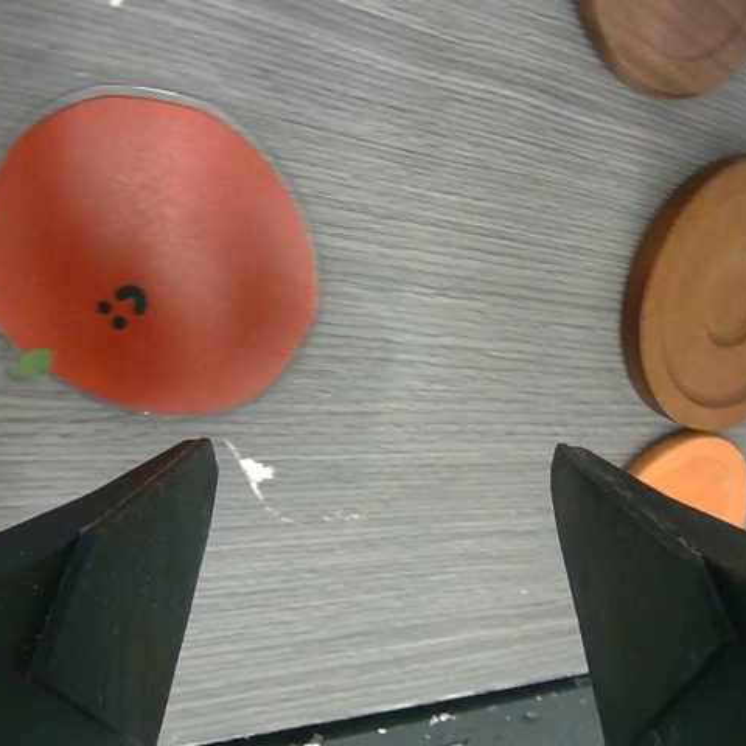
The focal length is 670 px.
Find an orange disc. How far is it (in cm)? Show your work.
Location: (143, 263)
Edges: (76, 386), (223, 124)
Apparent span = √((223 − 76)² + (386 − 124)²) = 300 px
Actual span ≈ 7.7 cm
Depth = focal length × actual span / apparent span = 670 × 7.7 / 300 = 17.2 cm
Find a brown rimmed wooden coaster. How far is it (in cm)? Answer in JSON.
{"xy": [675, 45], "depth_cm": 21.8}
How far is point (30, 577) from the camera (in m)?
0.075
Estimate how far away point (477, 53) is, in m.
0.195
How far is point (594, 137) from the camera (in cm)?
22.2
